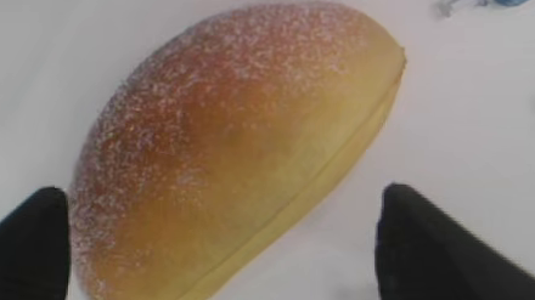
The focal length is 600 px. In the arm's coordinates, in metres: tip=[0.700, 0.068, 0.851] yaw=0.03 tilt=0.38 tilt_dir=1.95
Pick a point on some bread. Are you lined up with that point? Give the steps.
Bread: at (236, 152)
Going straight down, the gripper lands at: (234, 201)
Gap right in the image ≈ 0.000 m
Gap up in the image ≈ 0.012 m
Image right, in the arm's axes = (cos(yaw), sin(yaw)) = (cos(0.03), sin(0.03)) = (1.000, 0.030)
Image up, in the arm's axes = (-sin(yaw), cos(yaw)) = (-0.030, 1.000)
Move = gap right × image right + gap up × image up = 0.000 × (1.000, 0.030) + 0.012 × (-0.030, 1.000) = (0.000, 0.012) m
Target = tip + move = (0.700, 0.068) + (0.000, 0.012) = (0.700, 0.080) m
Length of the move = √(0.000² + 0.012²) = 0.012 m
Lined up (within 0.02 m)? 0.012 < 0.02, so yes
